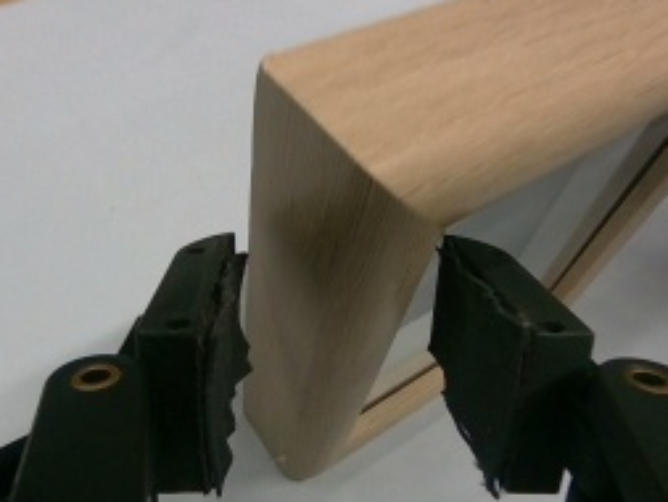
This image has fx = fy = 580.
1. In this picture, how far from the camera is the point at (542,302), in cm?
The depth is 7.4 cm.
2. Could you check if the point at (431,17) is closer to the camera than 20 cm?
yep
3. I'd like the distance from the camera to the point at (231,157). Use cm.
I'd estimate 24.0 cm.
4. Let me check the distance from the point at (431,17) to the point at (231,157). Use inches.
Looks like 6.4 in.
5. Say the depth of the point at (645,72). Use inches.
About 3.6 in.
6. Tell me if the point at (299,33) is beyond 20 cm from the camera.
yep
